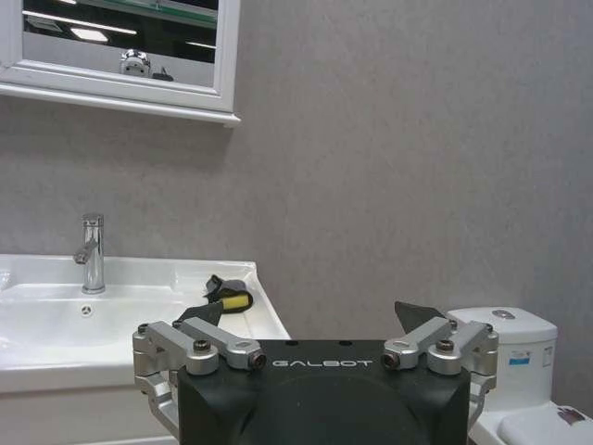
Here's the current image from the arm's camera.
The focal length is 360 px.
(1) Please estimate how far point x=442, y=104 lies from point x=277, y=225. (Unit: centimeters) No need to be exact. Digits only.
Solution: 64
(2) Q: distance between point x=485, y=56 and point x=303, y=324? (Unit: centimeters) No need to be exact. Digits only.
Solution: 101
(3) what is distance of point x=49, y=164 to the camera
(Unit: centimeters) No need to be exact. Digits only.
Solution: 87
